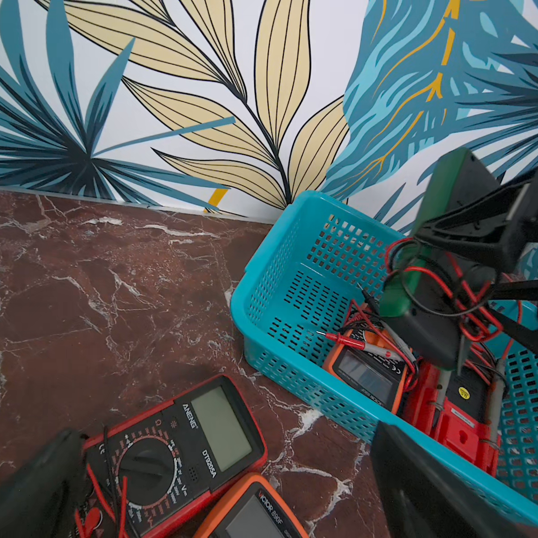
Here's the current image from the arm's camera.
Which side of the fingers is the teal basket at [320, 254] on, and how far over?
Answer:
14.3 centimeters to the right
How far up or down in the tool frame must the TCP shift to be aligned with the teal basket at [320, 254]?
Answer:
10.7 centimeters down
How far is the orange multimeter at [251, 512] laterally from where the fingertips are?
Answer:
1.8 centimeters to the right
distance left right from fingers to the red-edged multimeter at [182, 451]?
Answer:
3.9 centimeters to the left
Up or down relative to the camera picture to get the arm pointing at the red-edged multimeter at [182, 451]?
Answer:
Down
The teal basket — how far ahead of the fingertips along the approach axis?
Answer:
36.3 centimeters
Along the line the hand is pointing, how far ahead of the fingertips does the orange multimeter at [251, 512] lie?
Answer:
6.8 centimeters
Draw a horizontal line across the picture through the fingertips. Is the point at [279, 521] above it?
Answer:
No
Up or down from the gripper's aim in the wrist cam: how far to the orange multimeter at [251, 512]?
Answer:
18.0 centimeters down
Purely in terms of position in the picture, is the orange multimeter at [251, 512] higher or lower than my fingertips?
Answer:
Lower
